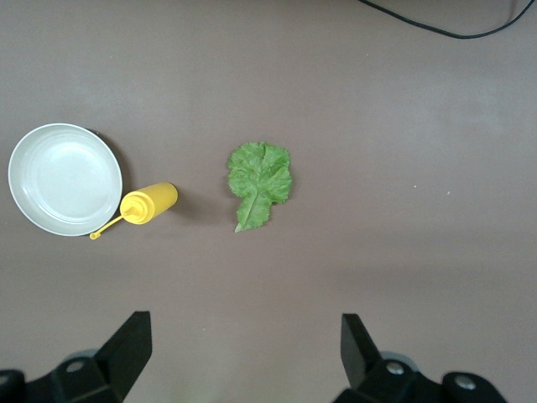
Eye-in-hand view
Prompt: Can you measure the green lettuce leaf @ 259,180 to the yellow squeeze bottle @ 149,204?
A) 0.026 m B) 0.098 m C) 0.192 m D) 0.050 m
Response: C

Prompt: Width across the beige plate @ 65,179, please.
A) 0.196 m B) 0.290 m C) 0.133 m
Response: A

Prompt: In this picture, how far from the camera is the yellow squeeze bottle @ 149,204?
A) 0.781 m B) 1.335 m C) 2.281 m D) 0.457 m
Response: D

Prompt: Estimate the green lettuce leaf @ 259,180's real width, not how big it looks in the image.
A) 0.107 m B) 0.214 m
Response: A

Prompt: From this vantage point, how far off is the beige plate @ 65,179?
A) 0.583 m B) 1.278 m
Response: A

